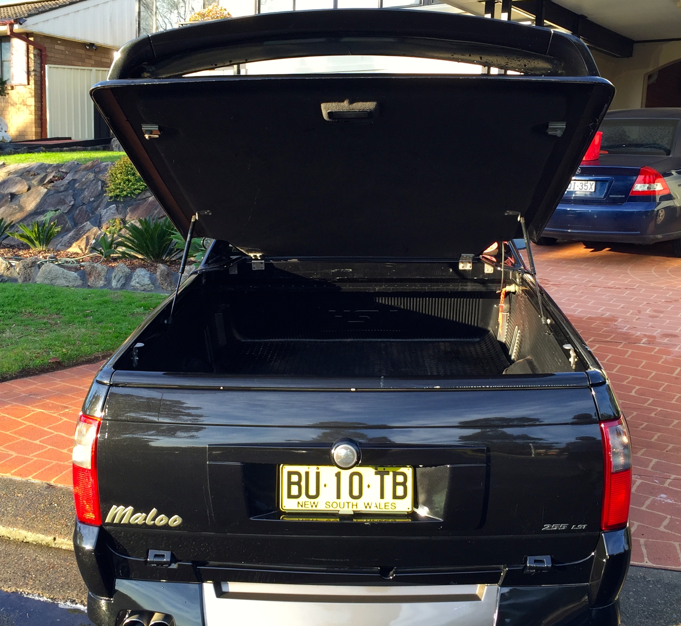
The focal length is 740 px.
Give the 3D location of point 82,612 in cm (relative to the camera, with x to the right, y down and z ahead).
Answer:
(-104, 120, 296)

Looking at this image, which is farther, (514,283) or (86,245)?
(86,245)

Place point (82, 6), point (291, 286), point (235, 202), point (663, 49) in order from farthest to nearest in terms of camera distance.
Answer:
point (82, 6)
point (663, 49)
point (291, 286)
point (235, 202)

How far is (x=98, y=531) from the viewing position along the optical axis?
2.20 meters

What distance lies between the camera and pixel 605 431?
81.6 inches

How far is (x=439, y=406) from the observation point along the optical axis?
82.4 inches

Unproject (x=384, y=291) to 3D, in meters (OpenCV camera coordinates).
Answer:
(0.22, -0.11, 3.77)

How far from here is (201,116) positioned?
2598 millimetres

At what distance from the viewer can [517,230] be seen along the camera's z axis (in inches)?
125

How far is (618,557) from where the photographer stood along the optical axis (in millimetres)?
2136

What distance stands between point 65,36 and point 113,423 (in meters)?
23.8

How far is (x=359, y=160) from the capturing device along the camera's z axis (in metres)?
2.83

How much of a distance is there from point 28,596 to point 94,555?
1136mm

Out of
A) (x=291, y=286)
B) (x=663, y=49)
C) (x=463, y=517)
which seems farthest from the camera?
(x=663, y=49)

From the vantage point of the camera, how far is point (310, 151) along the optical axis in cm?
280

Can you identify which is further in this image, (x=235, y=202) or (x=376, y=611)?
(x=235, y=202)

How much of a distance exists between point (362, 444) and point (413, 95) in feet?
3.81

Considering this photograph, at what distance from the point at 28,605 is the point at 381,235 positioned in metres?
2.14

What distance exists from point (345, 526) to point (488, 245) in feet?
5.48

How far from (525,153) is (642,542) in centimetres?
184

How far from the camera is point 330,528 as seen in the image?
2.13 meters

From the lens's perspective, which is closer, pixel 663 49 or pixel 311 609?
pixel 311 609

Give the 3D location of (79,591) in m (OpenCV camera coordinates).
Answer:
(-1.10, 1.17, 3.09)
